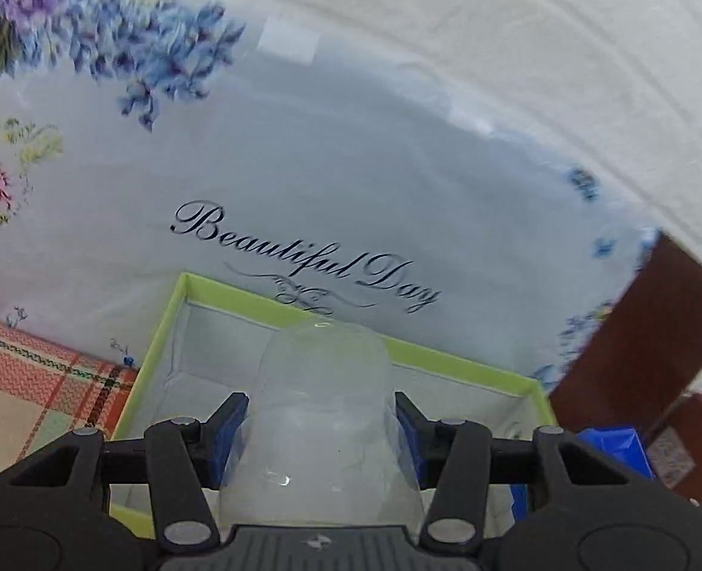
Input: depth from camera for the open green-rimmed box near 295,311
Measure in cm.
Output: 27.7 cm.
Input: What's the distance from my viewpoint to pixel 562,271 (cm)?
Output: 28.7 cm.
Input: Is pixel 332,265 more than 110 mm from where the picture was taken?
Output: Yes.
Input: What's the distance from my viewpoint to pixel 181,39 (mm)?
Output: 188 mm.
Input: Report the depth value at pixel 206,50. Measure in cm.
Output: 19.3 cm.
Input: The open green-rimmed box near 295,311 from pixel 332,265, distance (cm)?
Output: 3.8 cm.
